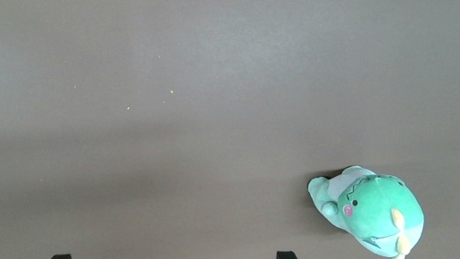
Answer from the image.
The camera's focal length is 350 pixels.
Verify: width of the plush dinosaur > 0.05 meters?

yes

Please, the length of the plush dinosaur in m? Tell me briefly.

Roughly 0.150 meters at its longest.

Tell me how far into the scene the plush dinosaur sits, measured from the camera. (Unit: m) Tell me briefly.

Somewhere near 0.448 meters.

